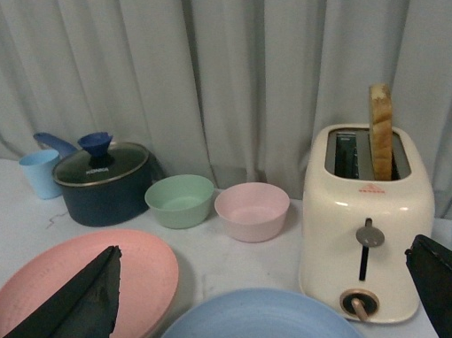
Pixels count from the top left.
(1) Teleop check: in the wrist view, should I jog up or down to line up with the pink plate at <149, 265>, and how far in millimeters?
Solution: Offset is 299 millimeters down.
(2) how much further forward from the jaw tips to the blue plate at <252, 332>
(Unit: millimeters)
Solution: 175 millimeters along the approach axis.
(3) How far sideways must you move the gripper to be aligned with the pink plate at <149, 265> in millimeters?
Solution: It's 112 millimeters to the left.
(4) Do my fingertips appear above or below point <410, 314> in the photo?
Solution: In the photo, the fingertips are above point <410, 314>.
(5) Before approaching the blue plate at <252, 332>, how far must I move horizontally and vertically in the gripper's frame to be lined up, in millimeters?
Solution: Shift 25 millimeters to the right and 288 millimeters down.
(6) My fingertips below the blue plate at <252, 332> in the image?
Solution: No.
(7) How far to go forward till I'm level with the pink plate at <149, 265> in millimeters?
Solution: About 287 millimeters, forward only.
